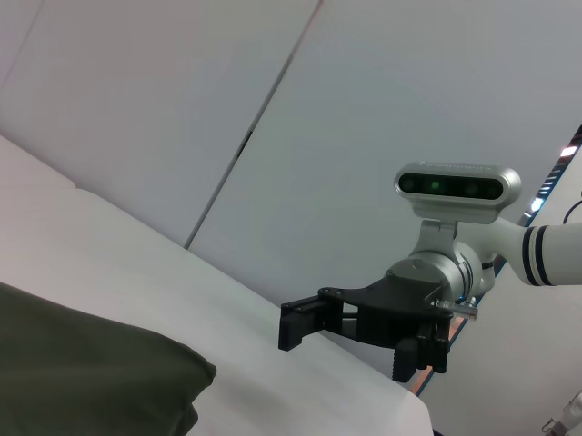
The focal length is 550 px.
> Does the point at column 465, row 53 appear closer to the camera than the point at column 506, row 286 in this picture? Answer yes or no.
Yes
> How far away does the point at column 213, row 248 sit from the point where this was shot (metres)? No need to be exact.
The distance from the camera to the point at column 213, row 248 comes out to 0.85 m.
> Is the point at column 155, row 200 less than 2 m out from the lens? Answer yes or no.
Yes
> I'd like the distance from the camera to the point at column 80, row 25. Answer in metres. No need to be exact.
The photo places the point at column 80, row 25 at a depth of 0.87 m.
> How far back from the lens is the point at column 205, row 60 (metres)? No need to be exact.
The z-distance from the camera to the point at column 205, row 60 is 0.83 m.
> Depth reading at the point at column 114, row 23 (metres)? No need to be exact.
The point at column 114, row 23 has a depth from the camera of 0.86 m.
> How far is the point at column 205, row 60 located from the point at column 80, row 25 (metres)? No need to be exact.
The direct distance between the point at column 205, row 60 and the point at column 80, row 25 works out to 0.21 m.
